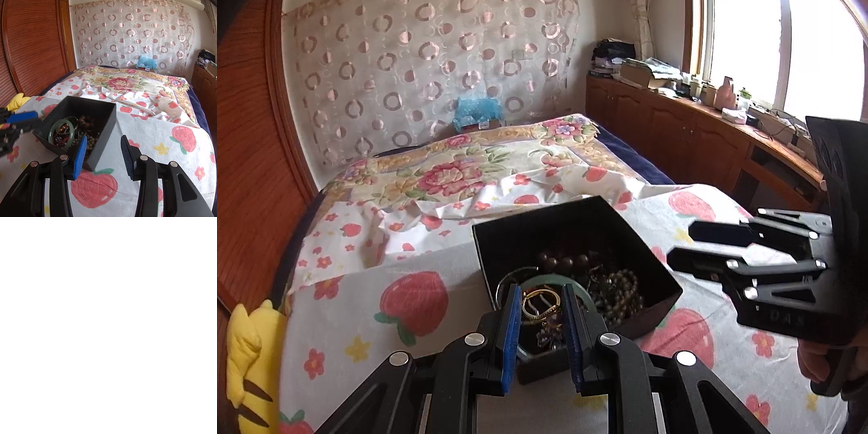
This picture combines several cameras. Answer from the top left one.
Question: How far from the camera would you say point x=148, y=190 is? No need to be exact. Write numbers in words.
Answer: Forty-two millimetres

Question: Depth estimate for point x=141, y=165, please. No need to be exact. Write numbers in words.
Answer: Seventy millimetres

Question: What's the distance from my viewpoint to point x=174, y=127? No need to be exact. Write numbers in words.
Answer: Two hundred eighteen millimetres

